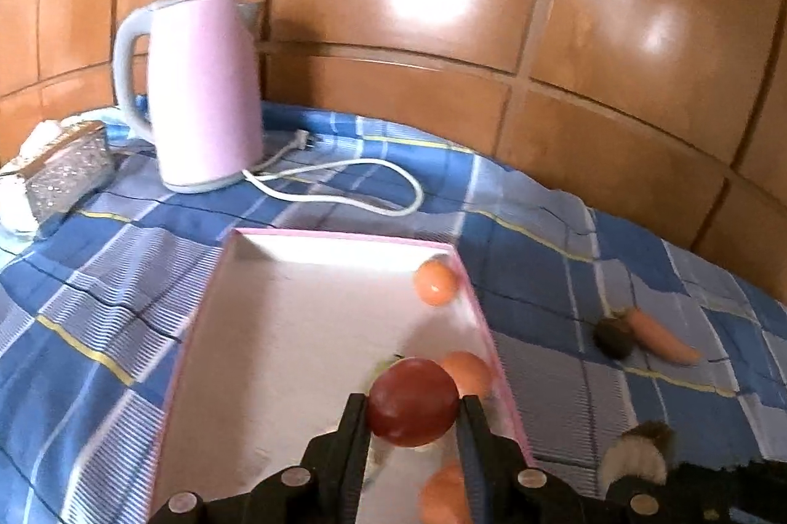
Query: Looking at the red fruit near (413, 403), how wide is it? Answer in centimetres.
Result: About 2.9 centimetres
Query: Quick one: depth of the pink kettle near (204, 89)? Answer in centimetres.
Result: About 31.4 centimetres
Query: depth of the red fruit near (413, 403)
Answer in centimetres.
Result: About 11.0 centimetres
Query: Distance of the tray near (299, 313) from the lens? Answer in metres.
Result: About 0.264 metres
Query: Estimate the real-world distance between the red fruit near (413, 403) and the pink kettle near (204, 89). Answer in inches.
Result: About 15.7 inches
